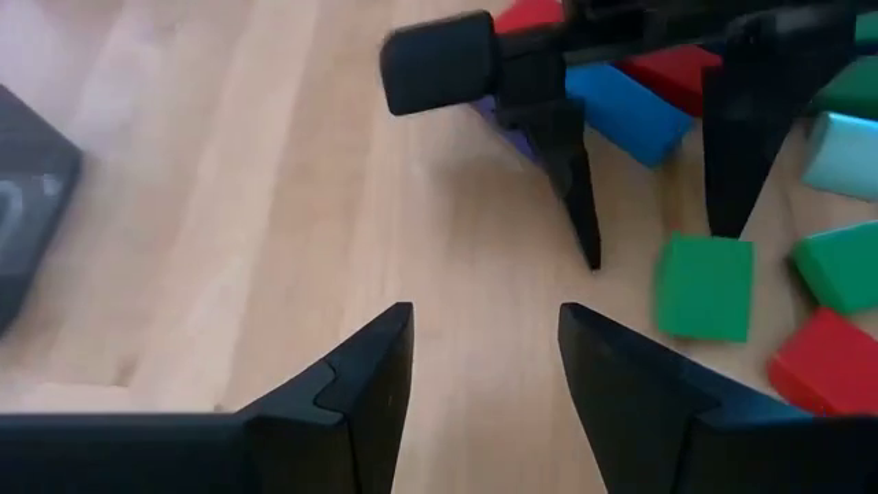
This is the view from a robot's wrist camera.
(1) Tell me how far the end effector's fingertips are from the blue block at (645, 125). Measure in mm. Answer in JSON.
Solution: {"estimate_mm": 144}
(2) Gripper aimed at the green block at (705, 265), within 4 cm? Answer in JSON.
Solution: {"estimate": false}
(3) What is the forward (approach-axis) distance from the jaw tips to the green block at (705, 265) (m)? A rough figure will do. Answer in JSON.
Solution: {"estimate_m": 0.06}
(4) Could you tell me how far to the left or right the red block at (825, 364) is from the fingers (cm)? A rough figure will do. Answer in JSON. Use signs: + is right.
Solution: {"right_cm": 12}
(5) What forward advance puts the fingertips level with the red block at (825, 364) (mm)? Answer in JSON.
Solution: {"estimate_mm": 33}
